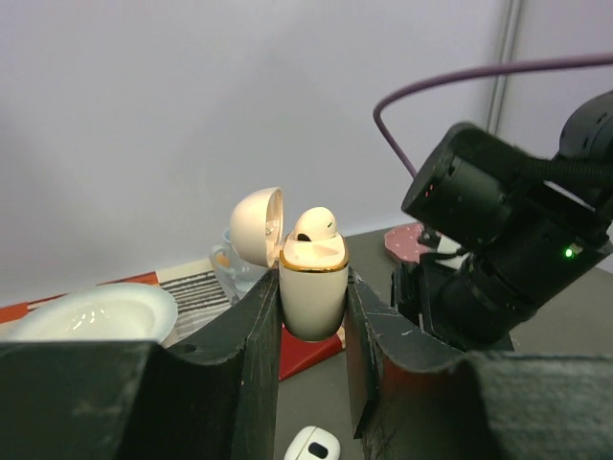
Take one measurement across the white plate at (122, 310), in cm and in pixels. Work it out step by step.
Actual size ≈ 19.8 cm
Opposite edges: (33, 311), (178, 313)
Apparent size = √((178 - 33)² + (313 - 311)²) = 145 px
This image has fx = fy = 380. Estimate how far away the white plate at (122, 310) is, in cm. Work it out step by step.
Depth = focal length · actual size / apparent size = 380 · 19.8 / 145 = 51.9 cm
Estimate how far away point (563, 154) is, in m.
0.235
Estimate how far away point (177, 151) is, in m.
0.639
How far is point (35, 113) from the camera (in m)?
0.535
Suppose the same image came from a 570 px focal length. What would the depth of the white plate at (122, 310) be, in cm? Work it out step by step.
Depth = focal length · actual size / apparent size = 570 · 19.8 / 145 = 77.8 cm
